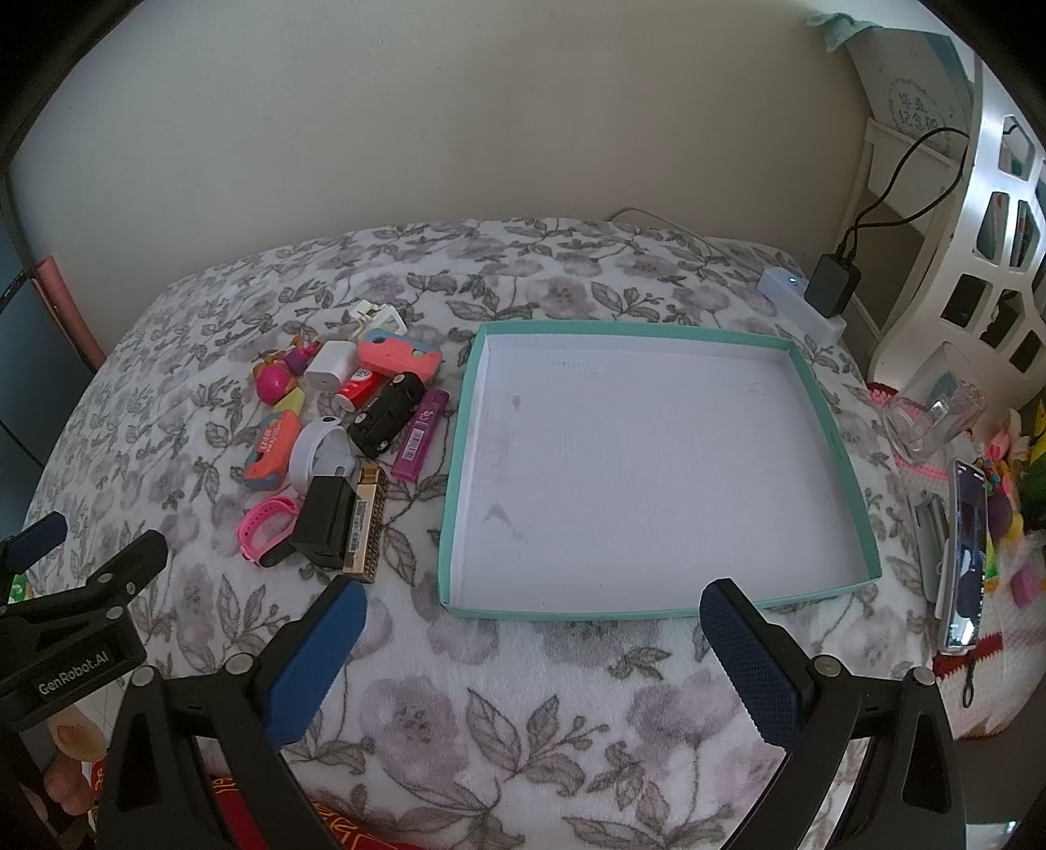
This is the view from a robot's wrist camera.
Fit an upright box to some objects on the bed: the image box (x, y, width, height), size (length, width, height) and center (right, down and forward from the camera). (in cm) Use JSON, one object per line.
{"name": "black box", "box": [290, 476, 66, 95], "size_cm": [5.5, 3.2, 4.0], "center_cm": [-12.7, 6.4, 24.0]}
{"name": "white shallow box", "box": [439, 321, 442, 298], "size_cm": [30.7, 23.3, 1.9], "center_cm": [10.8, 1.4, 27.3]}

